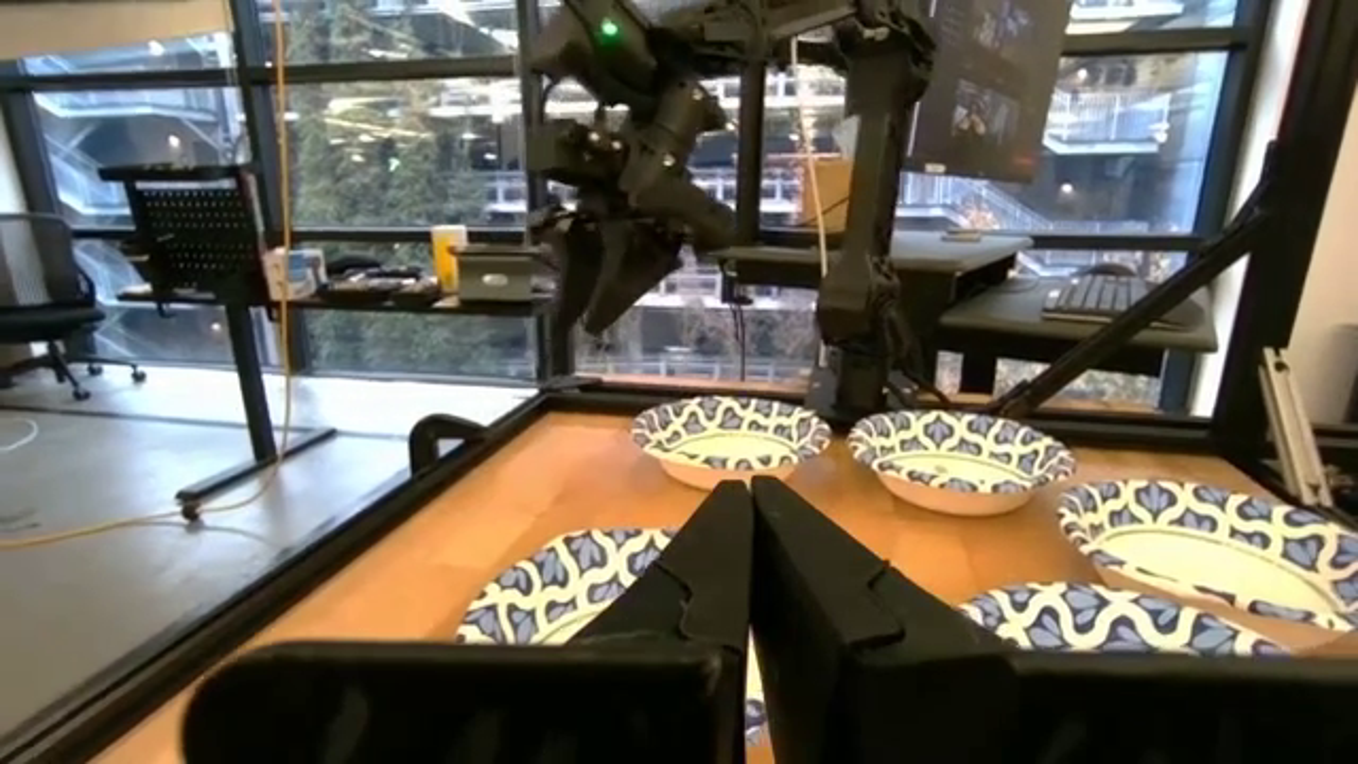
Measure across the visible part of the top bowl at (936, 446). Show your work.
Real size ≈ 17.4 cm
Edges: (857, 458), (1073, 469)
Size in the image = sqrt((1073 - 857)^2 + (469 - 458)^2) = 216 px
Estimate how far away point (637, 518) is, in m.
0.549
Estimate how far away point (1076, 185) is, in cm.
282.8
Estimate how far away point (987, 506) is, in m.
0.534
